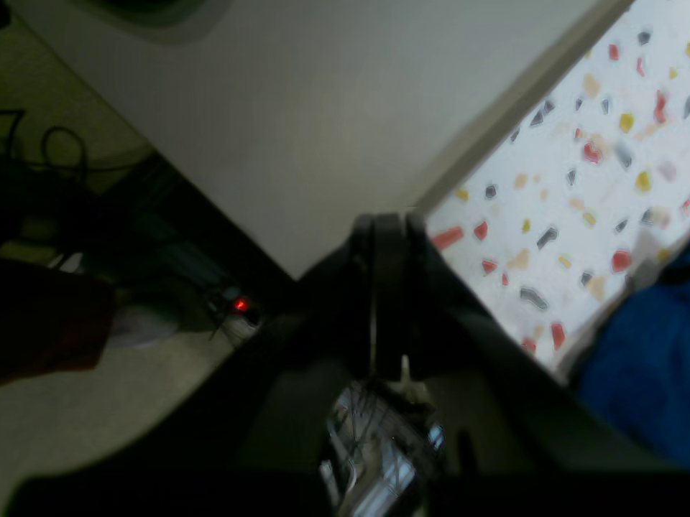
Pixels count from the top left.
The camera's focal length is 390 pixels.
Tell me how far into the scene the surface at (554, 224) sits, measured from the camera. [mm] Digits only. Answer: 205
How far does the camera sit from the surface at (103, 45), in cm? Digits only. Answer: 18.9
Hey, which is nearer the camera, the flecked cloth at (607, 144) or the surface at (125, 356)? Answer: flecked cloth at (607, 144)
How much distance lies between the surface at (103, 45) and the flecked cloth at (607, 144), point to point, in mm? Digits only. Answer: 263
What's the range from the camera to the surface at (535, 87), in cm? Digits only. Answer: 20.7
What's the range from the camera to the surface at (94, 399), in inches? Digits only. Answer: 35.6
